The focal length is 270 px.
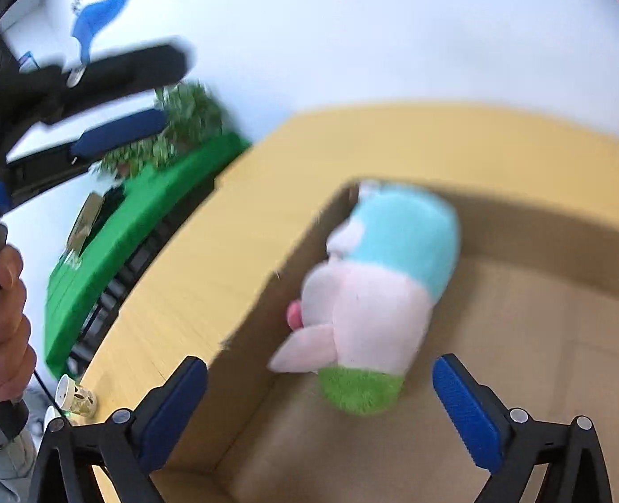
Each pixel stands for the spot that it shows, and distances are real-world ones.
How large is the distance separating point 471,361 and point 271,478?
0.276 metres

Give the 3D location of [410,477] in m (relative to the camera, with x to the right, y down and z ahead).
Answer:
(0.103, 0.230, 0.194)

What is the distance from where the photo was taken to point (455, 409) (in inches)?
3.18

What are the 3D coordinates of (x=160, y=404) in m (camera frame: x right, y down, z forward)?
(-0.050, 0.049, 0.069)

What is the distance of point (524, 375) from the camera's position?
21.1 centimetres

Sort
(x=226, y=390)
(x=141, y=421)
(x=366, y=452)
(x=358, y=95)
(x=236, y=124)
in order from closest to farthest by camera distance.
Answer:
(x=141, y=421) → (x=366, y=452) → (x=226, y=390) → (x=358, y=95) → (x=236, y=124)

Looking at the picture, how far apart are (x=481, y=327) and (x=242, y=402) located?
1.004ft

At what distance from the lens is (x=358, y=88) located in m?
0.659

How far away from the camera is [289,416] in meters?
0.291

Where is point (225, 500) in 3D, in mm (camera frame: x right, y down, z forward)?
(-109, 300, 216)

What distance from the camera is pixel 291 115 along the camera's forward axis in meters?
0.858

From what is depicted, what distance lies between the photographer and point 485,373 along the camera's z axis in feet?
0.778

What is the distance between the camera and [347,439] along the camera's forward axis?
24.9 centimetres

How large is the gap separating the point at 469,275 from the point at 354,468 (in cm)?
28.5

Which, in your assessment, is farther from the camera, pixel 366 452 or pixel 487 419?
pixel 366 452

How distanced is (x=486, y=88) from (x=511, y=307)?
1.704 ft

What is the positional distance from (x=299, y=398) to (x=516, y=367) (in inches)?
10.57

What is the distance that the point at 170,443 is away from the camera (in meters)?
0.066

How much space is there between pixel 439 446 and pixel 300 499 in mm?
169

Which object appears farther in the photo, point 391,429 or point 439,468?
point 391,429

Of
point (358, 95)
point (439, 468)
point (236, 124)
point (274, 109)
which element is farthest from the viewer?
point (236, 124)

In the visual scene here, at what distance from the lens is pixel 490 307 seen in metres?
0.284

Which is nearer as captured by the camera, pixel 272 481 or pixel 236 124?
pixel 272 481
